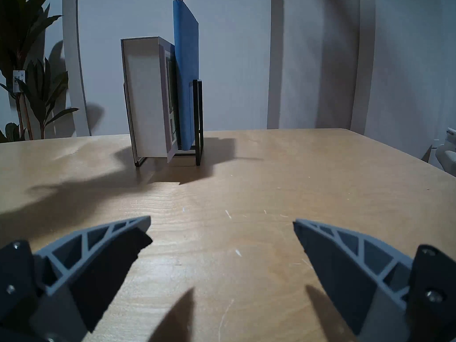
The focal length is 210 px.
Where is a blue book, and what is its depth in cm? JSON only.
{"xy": [186, 49], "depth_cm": 30.0}
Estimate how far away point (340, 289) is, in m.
0.08
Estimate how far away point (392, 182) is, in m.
0.30
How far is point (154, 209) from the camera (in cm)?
24.5
